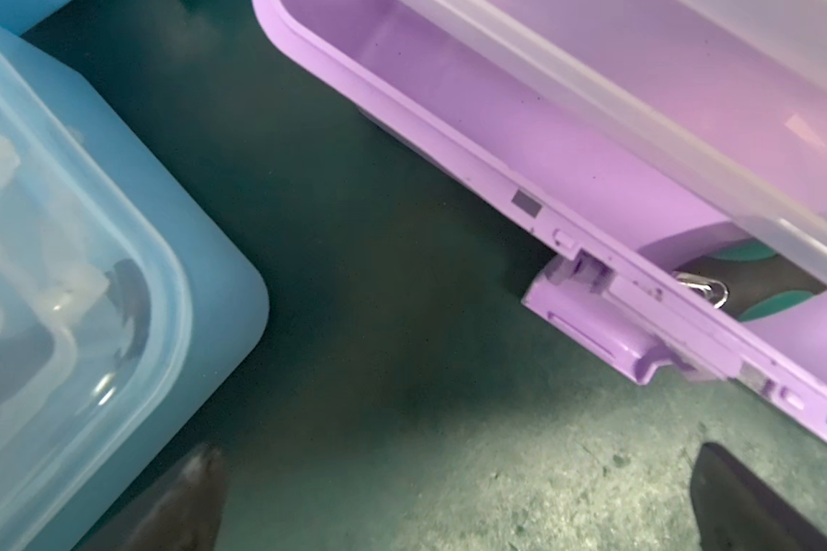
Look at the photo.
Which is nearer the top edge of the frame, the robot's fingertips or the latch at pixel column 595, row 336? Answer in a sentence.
The latch at pixel column 595, row 336 is closer to the top edge than the robot's fingertips.
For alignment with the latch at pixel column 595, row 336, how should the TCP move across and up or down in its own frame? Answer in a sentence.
Shift 4.6 centimetres right and 2.2 centimetres down.
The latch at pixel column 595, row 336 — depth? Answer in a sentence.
It's roughly 16.3 centimetres from the lens.
